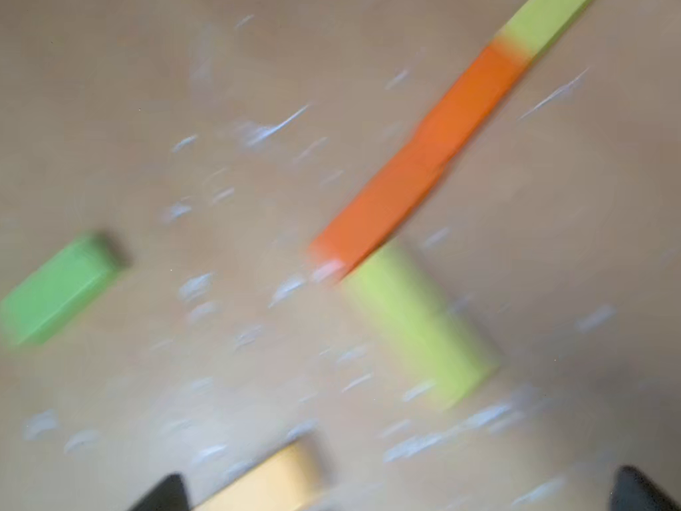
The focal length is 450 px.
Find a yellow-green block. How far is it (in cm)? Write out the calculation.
Pixel: (438, 344)
Edges: (364, 261), (474, 387)
Size in the image = sqrt((474 - 364)**2 + (387 - 261)**2) = 167 px
Actual size ~ 9.3 cm
Depth = focal length * actual size / size in the image = 450 * 9.3 / 167 = 25.1 cm
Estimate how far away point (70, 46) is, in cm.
31.5
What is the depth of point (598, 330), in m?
0.257
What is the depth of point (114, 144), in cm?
29.6
